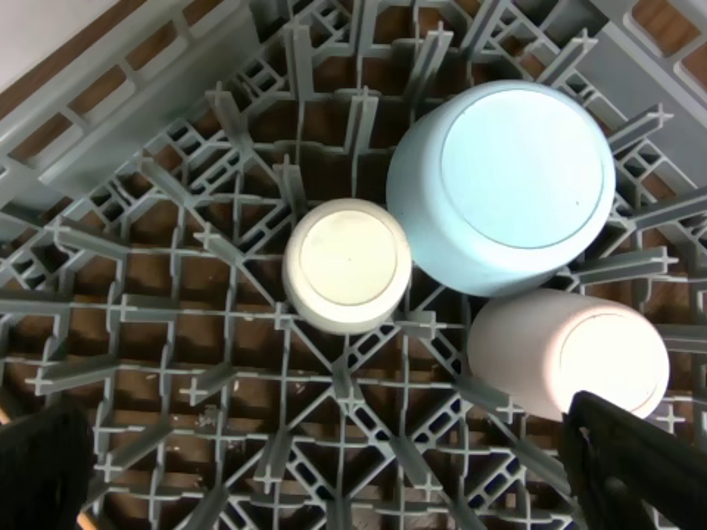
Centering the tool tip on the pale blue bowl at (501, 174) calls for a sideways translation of 8.8 cm to the right.
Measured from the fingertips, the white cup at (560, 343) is 16.8 cm away.
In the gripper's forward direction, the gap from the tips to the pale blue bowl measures 15.8 cm.
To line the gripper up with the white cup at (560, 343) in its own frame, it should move 11.1 cm to the right and 5.4 cm down.
